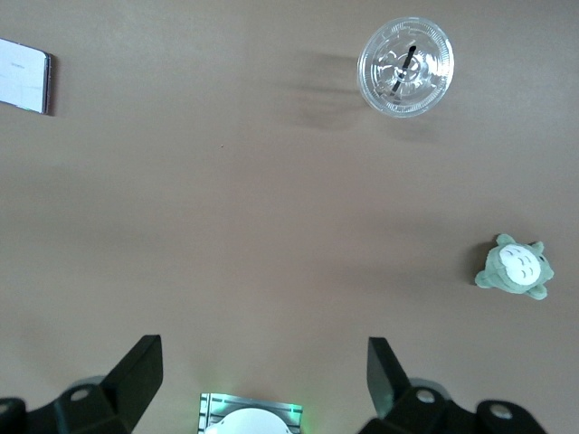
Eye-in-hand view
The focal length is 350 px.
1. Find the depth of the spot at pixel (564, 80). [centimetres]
About 49.4 cm.
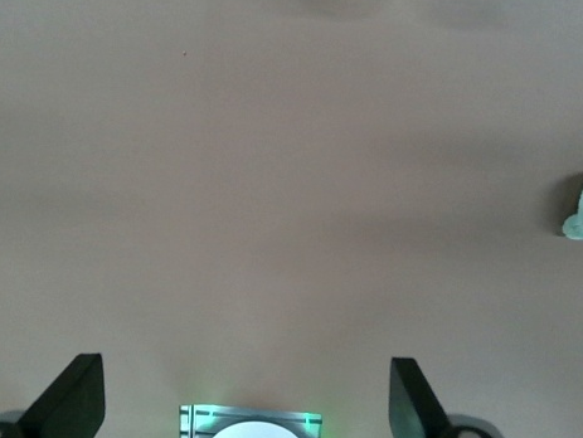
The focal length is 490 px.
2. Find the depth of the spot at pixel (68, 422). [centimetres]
About 12.7 cm.
